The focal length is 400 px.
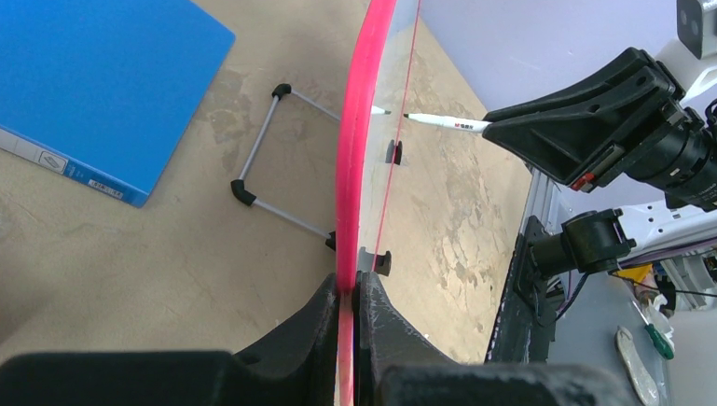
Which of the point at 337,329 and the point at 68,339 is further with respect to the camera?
the point at 68,339

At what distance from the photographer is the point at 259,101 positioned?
41.0cm

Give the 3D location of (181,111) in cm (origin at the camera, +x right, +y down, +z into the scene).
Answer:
(-14.2, -7.3, 32.8)

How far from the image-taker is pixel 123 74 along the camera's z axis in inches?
12.11

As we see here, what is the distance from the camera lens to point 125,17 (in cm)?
32.8

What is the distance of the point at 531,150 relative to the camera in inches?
12.88

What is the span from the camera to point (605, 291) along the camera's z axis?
845 mm

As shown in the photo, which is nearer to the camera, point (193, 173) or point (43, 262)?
point (43, 262)

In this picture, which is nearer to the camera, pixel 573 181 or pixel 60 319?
pixel 60 319

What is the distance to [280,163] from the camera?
394mm

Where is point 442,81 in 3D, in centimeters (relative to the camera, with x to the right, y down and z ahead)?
(15.0, -21.6, 71.5)

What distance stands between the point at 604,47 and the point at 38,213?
2.690 feet

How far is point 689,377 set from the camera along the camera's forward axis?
2.854ft

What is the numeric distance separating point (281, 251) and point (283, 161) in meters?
0.09

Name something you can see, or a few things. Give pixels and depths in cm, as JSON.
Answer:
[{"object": "blue folder", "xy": [77, 70], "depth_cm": 28.7}]

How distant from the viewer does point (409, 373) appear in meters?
0.04

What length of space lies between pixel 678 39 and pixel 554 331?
470 mm

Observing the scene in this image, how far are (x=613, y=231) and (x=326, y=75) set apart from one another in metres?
0.45
